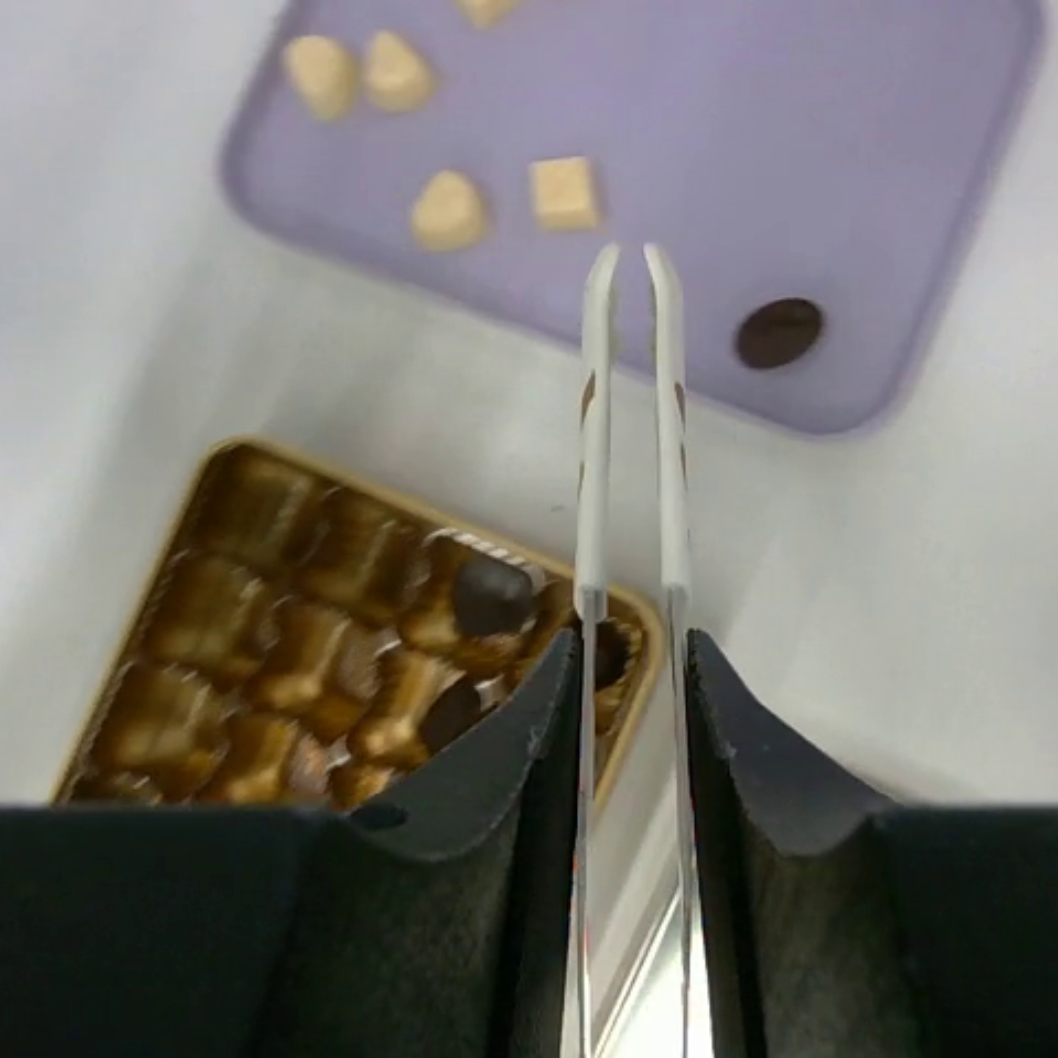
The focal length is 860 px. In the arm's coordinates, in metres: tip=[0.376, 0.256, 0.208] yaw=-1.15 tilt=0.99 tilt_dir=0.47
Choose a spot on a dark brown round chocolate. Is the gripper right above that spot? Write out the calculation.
Dark brown round chocolate: pixel (776, 331)
Where the gripper would land: (668, 646)
Error right in the image ≈ 0.042 m
Error up in the image ≈ 0.121 m
Image right, in the arm's axes = (cos(yaw), sin(yaw)) = (cos(-1.15), sin(-1.15)) = (0.408, -0.913)
Image up, in the arm's axes = (-sin(yaw), cos(yaw)) = (0.913, 0.408)
Move = error right * image right + error up * image up = 0.042 * (0.408, -0.913) + 0.121 * (0.913, 0.408) = (0.128, 0.011) m
New position = tip + move = (0.376, 0.256) + (0.128, 0.011) = (0.504, 0.267) m
Distance to move = sqrt(0.128^2 + 0.011^2) = 0.128 m
Lined up (within 0.02 m)? 0.128 >= 0.02, so no
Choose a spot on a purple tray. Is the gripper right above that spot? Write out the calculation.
Purple tray: pixel (807, 148)
Where the gripper would land: (668, 646)
Error right in the image ≈ 0.059 m
Error up in the image ≈ 0.205 m
Image right, in the arm's axes = (cos(yaw), sin(yaw)) = (cos(-1.15), sin(-1.15)) = (0.408, -0.913)
Image up, in the arm's axes = (-sin(yaw), cos(yaw)) = (0.913, 0.408)
Move = error right * image right + error up * image up = 0.059 * (0.408, -0.913) + 0.205 * (0.913, 0.408) = (0.211, 0.030) m
New position = tip + move = (0.376, 0.256) + (0.211, 0.030) = (0.587, 0.286) m
Distance to move = sqrt(0.211^2 + 0.030^2) = 0.213 m
Lined up (within 0.02 m)? 0.213 >= 0.02, so no
